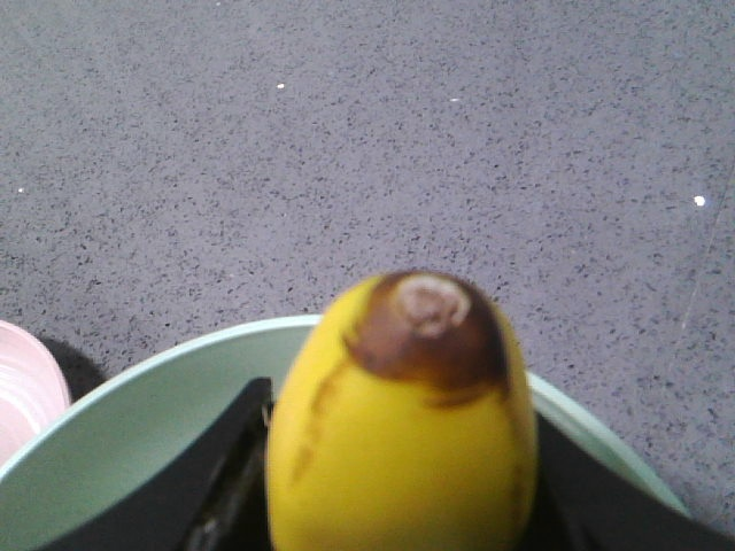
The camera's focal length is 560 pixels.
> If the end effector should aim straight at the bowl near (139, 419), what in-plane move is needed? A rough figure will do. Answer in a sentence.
Move 7 centimetres to the left and 3 centimetres down to align with the bowl near (139, 419).
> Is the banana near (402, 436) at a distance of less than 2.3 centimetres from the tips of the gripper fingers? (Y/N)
N
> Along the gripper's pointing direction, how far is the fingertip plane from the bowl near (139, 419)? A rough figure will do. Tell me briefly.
4 centimetres in the pointing direction.
